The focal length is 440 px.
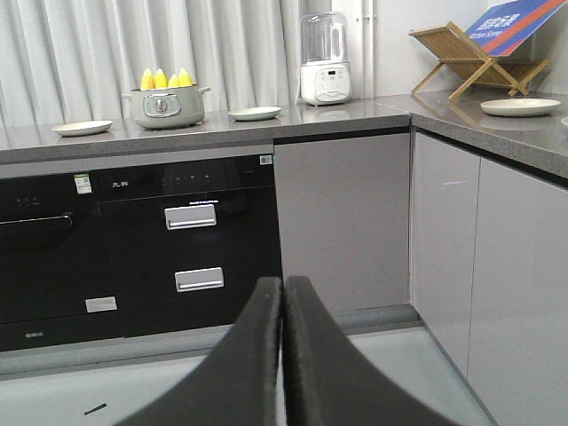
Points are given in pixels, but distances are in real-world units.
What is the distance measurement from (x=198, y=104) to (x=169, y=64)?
1.728 ft

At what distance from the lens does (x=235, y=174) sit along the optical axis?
1.47 metres

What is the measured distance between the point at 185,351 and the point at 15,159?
89.0 centimetres

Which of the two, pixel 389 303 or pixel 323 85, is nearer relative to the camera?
pixel 389 303

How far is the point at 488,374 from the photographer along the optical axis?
1131 millimetres

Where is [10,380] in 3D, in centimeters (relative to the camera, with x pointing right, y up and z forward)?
(-100.0, -65.4, 161.5)

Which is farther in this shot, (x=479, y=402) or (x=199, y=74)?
(x=199, y=74)

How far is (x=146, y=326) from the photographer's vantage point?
1624 mm

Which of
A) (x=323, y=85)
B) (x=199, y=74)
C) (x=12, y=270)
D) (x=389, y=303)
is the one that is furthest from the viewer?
(x=199, y=74)

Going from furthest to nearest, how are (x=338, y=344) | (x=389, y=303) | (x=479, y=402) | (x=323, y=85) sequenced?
(x=323, y=85) → (x=389, y=303) → (x=479, y=402) → (x=338, y=344)

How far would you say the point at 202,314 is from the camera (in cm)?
163.4

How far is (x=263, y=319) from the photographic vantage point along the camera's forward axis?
92mm

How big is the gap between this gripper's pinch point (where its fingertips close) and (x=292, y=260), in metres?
1.49

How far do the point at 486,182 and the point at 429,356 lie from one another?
779 millimetres

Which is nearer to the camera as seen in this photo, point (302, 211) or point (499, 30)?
point (302, 211)

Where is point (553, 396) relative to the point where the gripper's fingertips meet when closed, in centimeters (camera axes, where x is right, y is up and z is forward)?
(52.7, -35.4, 75.0)

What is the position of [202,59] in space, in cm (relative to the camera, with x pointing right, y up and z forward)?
(-36.4, 63.2, 196.5)

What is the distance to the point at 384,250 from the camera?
5.308ft

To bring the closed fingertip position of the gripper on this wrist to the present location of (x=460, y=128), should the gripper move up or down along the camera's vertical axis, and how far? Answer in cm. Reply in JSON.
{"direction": "up", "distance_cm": 21.8}

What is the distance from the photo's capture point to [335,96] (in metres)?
1.84

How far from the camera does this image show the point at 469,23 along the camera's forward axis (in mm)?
2006

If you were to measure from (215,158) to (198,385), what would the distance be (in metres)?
1.41

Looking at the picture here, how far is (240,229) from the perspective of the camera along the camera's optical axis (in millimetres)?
1539

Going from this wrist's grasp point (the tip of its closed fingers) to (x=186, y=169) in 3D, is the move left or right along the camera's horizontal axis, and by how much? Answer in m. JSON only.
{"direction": "left", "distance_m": 0.322}

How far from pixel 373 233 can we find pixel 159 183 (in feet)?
2.51

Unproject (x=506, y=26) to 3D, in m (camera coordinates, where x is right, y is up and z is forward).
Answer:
(0.839, 0.664, 1.681)

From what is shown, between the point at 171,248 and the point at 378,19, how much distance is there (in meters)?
1.33
